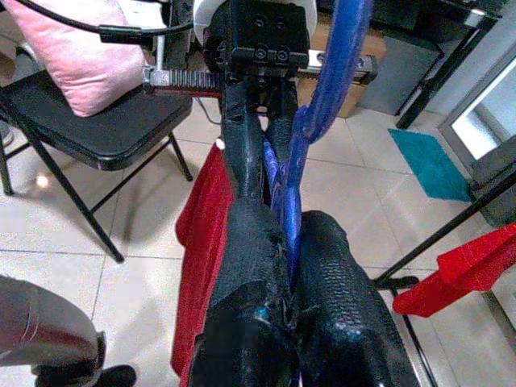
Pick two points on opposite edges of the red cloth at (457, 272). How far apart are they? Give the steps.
Physical size ≈ 9.9 cm
Endpoints: (448, 252), (467, 293)
Size in pixels = √((467 − 448)² + (293 − 252)²) = 45 px
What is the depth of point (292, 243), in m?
0.076
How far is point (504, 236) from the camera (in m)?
0.582
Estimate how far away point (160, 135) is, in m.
0.859
